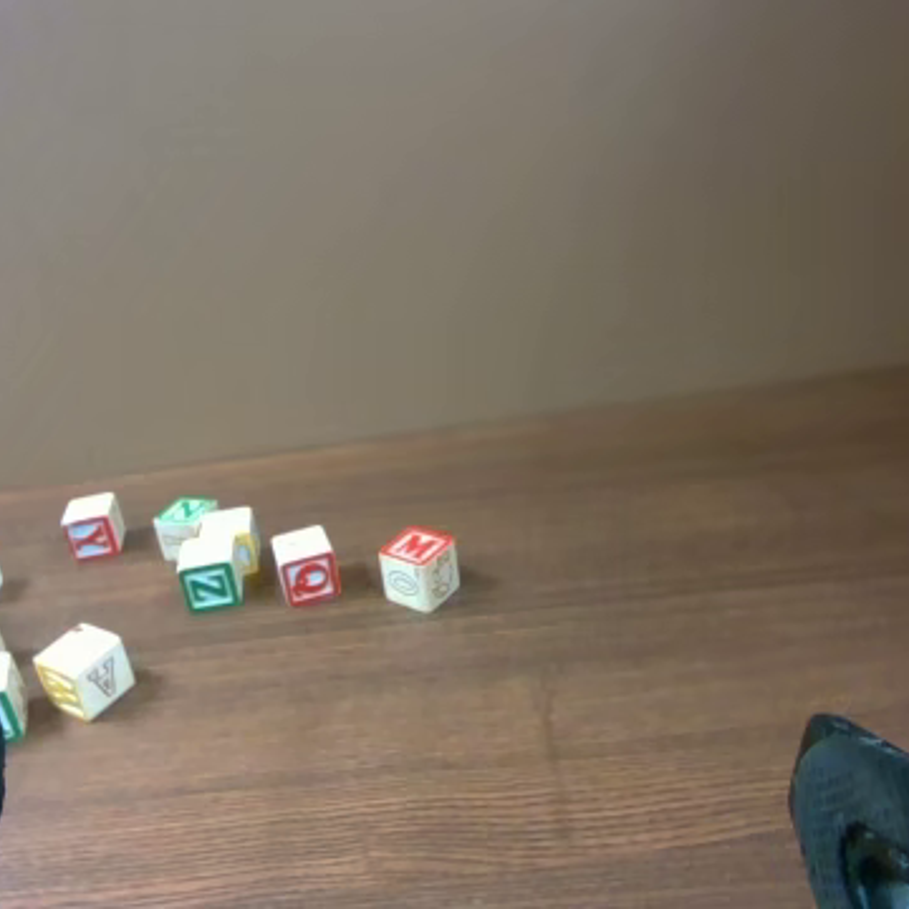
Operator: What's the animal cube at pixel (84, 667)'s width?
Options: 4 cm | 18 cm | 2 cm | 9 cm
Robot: 4 cm
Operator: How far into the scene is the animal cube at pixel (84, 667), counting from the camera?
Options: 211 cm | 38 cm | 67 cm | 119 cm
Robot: 38 cm
